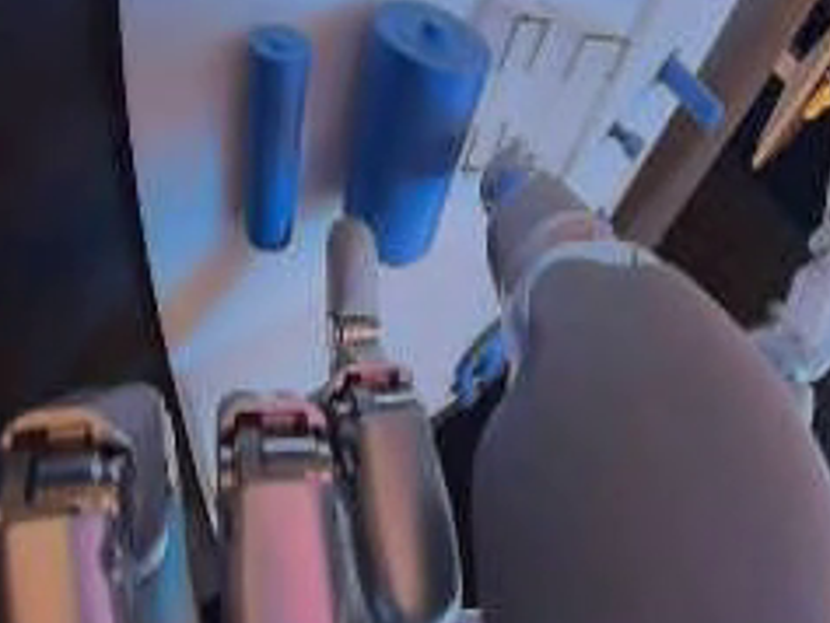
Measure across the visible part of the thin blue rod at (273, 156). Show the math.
True span ≈ 4.9 cm
Edge pixels: (270, 250), (279, 30)
Span in pixels = √((279 - 270)² + (250 - 30)²) = 220 px
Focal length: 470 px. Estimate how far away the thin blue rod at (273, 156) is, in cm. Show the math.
Depth = focal length · true span / span in pixels = 470 · 4.9 / 220 = 10.5 cm
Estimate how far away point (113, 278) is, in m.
0.112
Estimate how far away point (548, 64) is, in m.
0.163
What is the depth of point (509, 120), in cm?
17.7
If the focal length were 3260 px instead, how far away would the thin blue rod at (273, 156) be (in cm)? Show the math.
Depth = focal length · true span / span in pixels = 3260 · 4.9 / 220 = 72.6 cm
